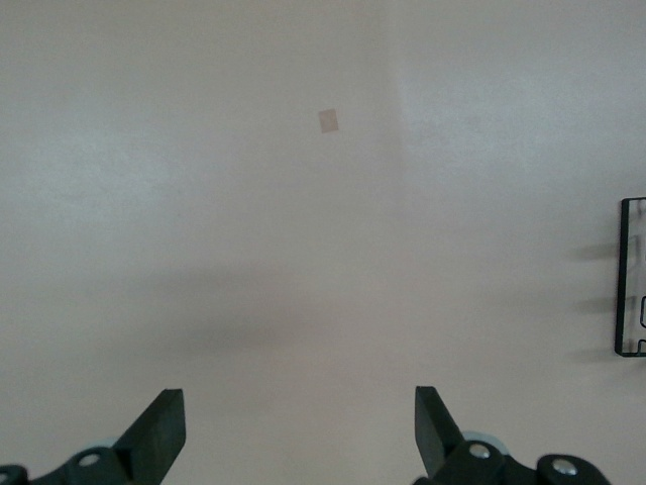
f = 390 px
Operator: i need the depth for point 578,203
A: 110.8 cm
B: 53.9 cm
Robot: B
Operator: Roughly how far is point 578,203 from point 299,120 in the actual scene?
A: 22.5 cm
B: 12.6 cm
C: 40.5 cm
D: 72.7 cm
Robot: C
Operator: the depth at point 299,120?
A: 105.6 cm
B: 54.0 cm
C: 206.5 cm
D: 27.6 cm
Robot: B
Operator: please estimate depth for point 455,42
A: 496.1 cm
B: 233.5 cm
C: 51.7 cm
D: 109.9 cm
Robot: C
Operator: Find the distance between point 108,206 and the camera.
A: 86.5 cm
B: 56.9 cm
C: 37.4 cm
Robot: B
Operator: please estimate depth for point 320,66
A: 52.9 cm
B: 31.7 cm
C: 19.0 cm
Robot: A
Operator: Could you estimate how far point 575,130 is from the camera?
A: 124.5 cm
B: 80.9 cm
C: 52.6 cm
Robot: C
Operator: If I'm looking through this camera, how far away is point 156,320?
A: 114.7 cm
B: 59.0 cm
Robot: B
